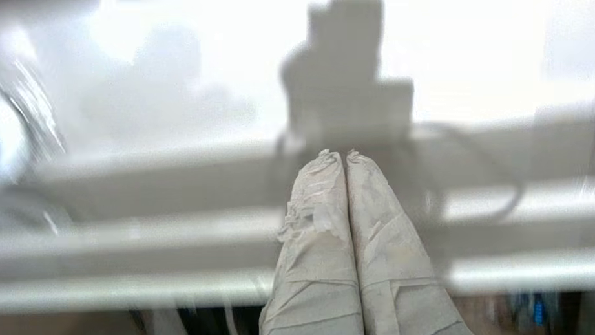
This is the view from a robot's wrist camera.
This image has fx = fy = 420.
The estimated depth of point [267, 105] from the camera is 44.3 cm.
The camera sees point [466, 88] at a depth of 39.5 cm.
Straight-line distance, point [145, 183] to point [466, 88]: 37.2 cm.
